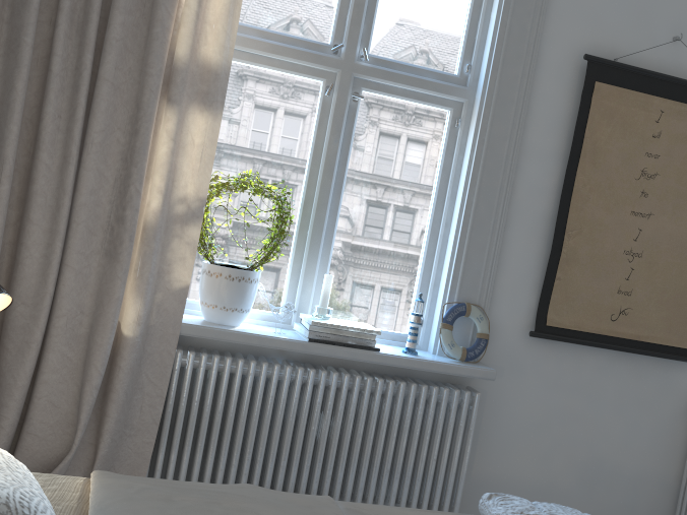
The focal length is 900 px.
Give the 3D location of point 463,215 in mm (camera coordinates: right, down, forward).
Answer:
(467, -161, 3477)

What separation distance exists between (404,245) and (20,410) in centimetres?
153

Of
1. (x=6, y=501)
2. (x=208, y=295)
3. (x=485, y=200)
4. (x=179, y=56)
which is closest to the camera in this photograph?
(x=6, y=501)

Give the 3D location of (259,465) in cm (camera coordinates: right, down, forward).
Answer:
(-30, 75, 325)

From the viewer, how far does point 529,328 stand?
358 cm

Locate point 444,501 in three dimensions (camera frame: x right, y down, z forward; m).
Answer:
(0.39, 0.93, 3.41)

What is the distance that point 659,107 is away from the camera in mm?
3581

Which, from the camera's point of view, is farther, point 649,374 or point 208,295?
point 649,374

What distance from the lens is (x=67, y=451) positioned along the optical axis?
297 centimetres

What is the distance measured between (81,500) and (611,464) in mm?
2498

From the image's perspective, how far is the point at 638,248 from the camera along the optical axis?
11.8 ft

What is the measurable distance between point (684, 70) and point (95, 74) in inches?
90.9

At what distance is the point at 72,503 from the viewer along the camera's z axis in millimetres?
1833

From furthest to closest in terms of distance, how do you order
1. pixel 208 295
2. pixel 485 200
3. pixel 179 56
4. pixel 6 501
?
pixel 485 200
pixel 208 295
pixel 179 56
pixel 6 501

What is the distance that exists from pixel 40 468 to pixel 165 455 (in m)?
0.49

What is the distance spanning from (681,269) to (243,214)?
71.0 inches

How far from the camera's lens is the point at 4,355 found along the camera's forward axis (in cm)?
293

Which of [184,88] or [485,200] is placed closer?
[184,88]

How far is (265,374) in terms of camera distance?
3232 mm

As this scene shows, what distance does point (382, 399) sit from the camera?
3.40 m

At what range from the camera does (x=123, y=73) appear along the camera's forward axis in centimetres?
298

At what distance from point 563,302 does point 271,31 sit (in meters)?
1.55

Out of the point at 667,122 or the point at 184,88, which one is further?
the point at 667,122
